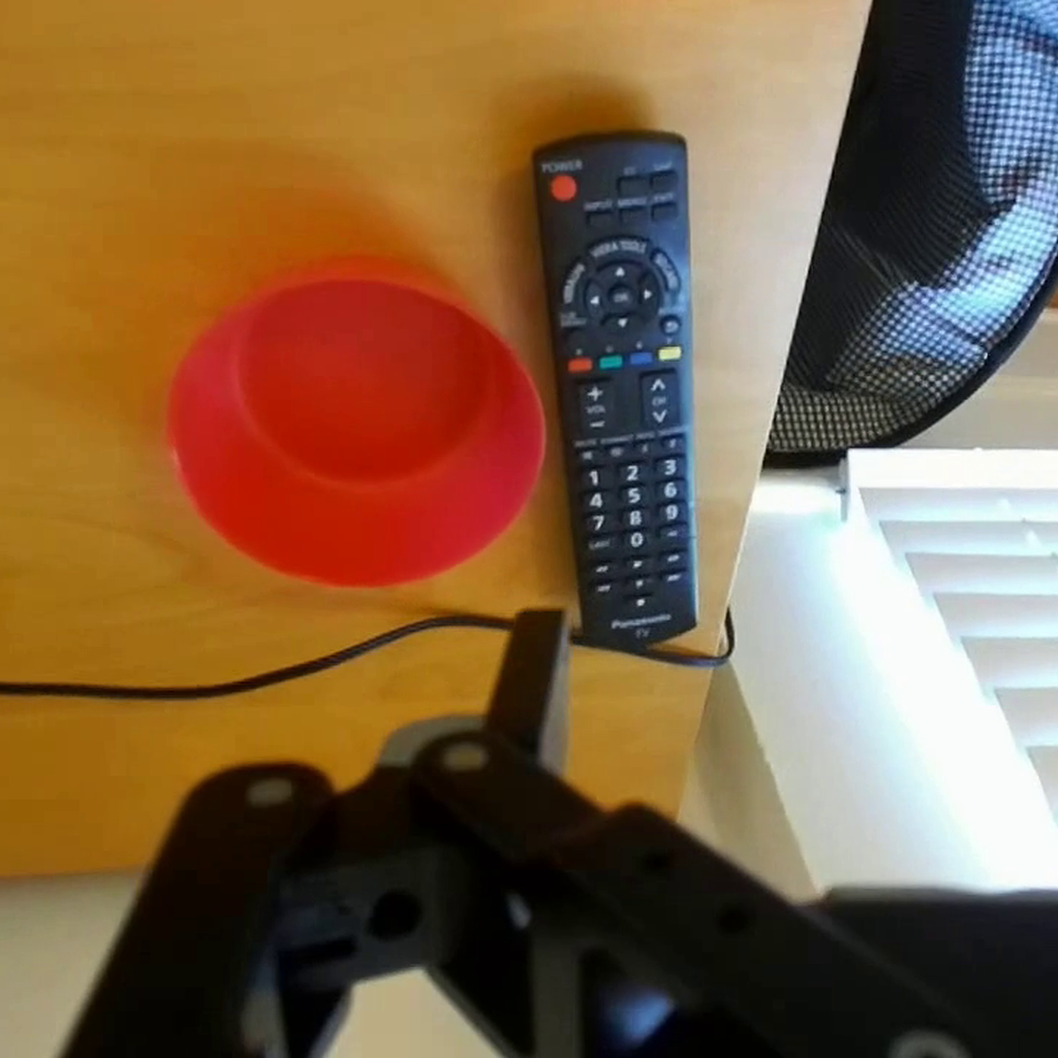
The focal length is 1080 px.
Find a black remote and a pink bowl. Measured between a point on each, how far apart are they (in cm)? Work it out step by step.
Black remote: at (626, 390), depth: about 38.6 cm
Pink bowl: at (359, 428), depth: about 40.0 cm
Gap across the image: about 10.0 cm
Depth gap = 40.0 - 38.6 = 1.4 cm
Total distance = sqrt(gap across the image^2 + depth gap^2) = sqrt(10.0^2 + 1.4^2) = 10.1 cm
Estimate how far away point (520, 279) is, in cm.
38.0
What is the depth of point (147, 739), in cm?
47.0
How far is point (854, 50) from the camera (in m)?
0.36
